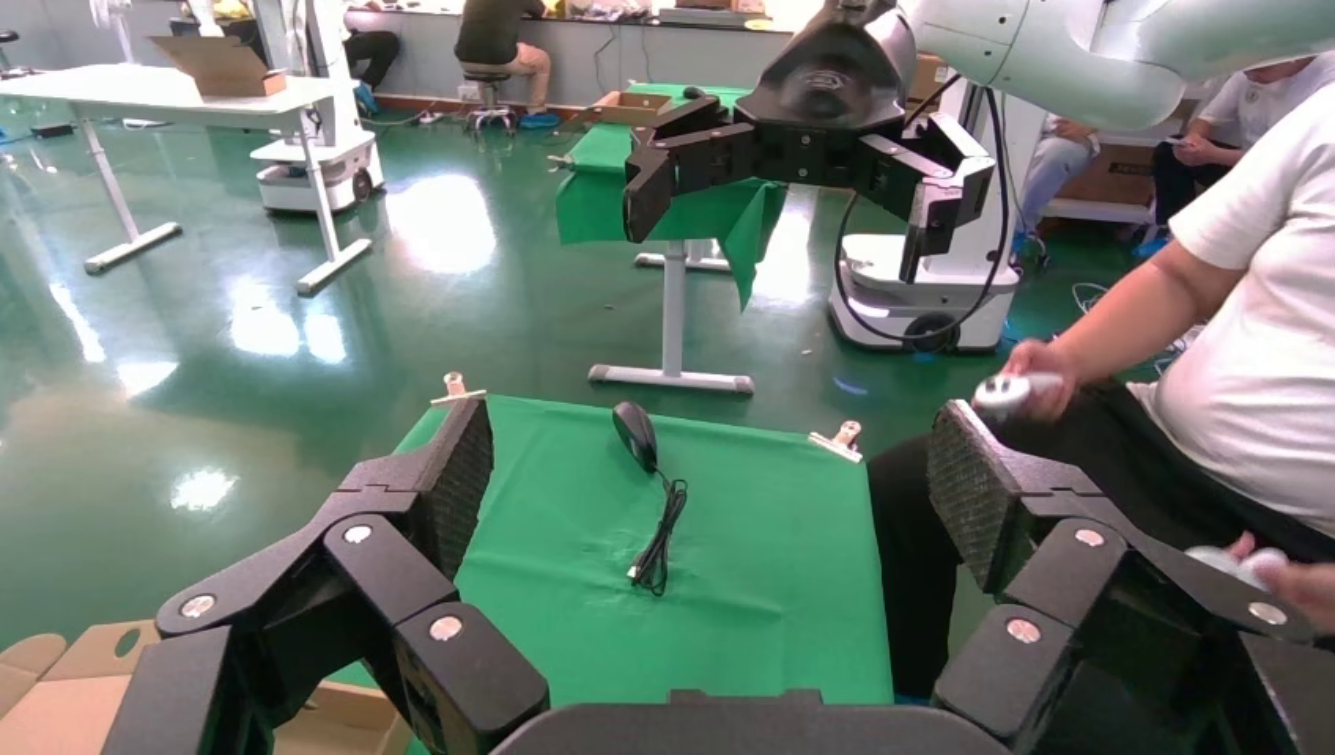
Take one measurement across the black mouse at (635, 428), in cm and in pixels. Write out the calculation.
True size ~ 9.9 cm
Edge pixels: (622, 402), (656, 470)
Size in pixels = sqrt((656 - 622)**2 + (470 - 402)**2) = 76 px
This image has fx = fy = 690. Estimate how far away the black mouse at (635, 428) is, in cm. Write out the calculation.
Distance = focal length * true size / size in pixels = 690 * 9.9 / 76 = 89.9 cm
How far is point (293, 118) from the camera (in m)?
2.654
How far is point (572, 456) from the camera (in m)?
0.870
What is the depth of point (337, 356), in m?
2.677
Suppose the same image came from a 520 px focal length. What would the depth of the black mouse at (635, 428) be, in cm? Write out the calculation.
Distance = focal length * true size / size in pixels = 520 * 9.9 / 76 = 67.7 cm
